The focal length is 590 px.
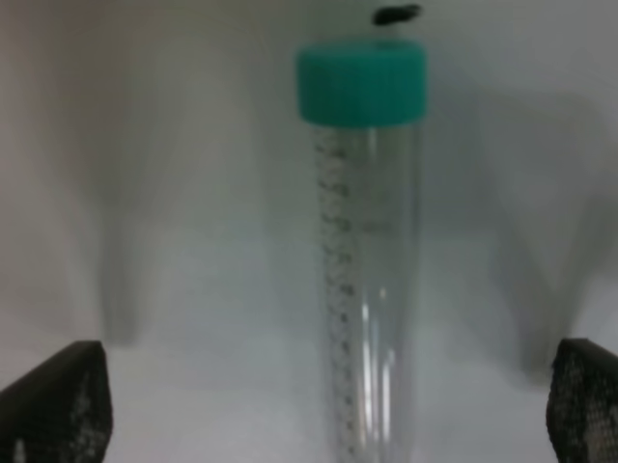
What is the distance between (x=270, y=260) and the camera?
5.09 inches

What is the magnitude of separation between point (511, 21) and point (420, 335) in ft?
0.225

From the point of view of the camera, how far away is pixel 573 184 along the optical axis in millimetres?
121

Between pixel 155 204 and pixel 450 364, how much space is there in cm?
7.6

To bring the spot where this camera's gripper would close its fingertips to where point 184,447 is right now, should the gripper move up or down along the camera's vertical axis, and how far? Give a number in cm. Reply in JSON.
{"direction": "down", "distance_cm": 2.4}

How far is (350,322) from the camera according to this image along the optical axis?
0.134 metres

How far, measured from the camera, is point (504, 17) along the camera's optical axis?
110 millimetres

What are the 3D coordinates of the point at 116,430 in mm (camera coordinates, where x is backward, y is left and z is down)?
(-148, 48, 49)

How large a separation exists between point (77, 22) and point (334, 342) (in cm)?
8.6

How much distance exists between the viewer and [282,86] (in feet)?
0.380

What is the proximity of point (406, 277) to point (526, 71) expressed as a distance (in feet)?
0.159

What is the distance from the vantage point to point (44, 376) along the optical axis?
103 millimetres

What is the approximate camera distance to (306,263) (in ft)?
0.425

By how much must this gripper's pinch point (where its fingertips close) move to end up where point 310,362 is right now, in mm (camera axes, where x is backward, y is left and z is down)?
(-18, 3, 1)

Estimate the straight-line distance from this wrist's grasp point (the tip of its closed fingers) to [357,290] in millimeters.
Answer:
22

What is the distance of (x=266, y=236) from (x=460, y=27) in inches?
2.23

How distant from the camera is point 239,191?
0.124 metres

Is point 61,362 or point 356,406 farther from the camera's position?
point 356,406

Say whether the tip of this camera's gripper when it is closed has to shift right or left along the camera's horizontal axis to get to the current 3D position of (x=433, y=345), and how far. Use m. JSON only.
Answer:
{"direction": "right", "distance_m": 0.026}

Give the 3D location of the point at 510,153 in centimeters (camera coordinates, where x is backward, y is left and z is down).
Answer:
(-11.9, -4.0, -1.6)

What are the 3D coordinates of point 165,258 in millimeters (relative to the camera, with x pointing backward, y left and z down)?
(-130, 32, 6)

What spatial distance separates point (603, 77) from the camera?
114 mm

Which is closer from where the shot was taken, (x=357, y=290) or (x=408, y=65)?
(x=408, y=65)
